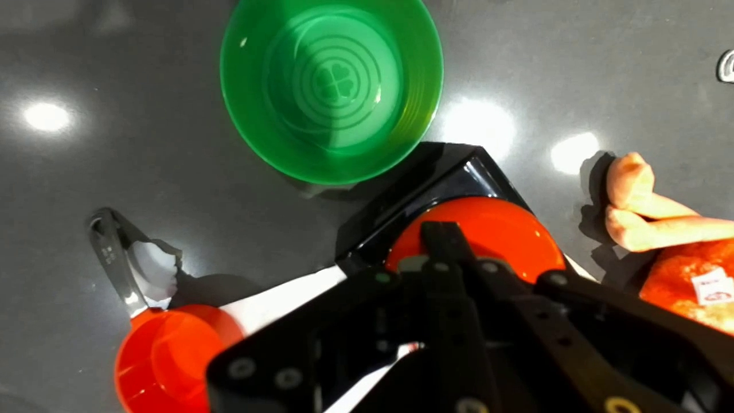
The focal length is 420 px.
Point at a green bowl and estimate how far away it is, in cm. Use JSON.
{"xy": [332, 63], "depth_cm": 26.7}
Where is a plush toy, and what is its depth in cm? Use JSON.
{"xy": [651, 222], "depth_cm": 27.1}
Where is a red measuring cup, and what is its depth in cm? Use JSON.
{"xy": [176, 337], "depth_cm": 28.7}
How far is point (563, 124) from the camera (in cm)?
28.2
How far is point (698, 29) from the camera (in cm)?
27.3
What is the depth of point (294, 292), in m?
0.300
